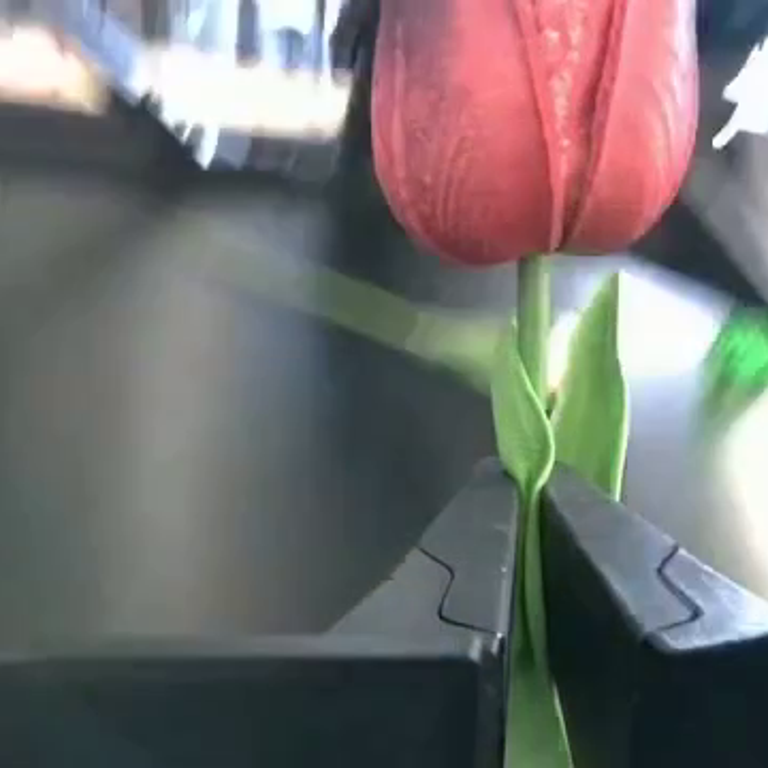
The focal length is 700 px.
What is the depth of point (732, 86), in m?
0.234
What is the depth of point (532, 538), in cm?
9.6
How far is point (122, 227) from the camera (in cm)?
46.1
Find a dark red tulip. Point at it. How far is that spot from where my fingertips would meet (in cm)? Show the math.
Where the fingertips would meet: at (537, 495), depth ≈ 10.9 cm
Dark red tulip: at (534, 118), depth ≈ 9.6 cm
Forward = object depth − fingertip depth = 9.6 − 10.9 = -1.3 cm
Right of the fingertips ≈ -0.2 cm
Down from the fingertips ≈ -5.4 cm
Distance = √(forward² + right² + down²) = √((-1.3)² + (-0.2)² + (-5.4)²) = 5.6 cm
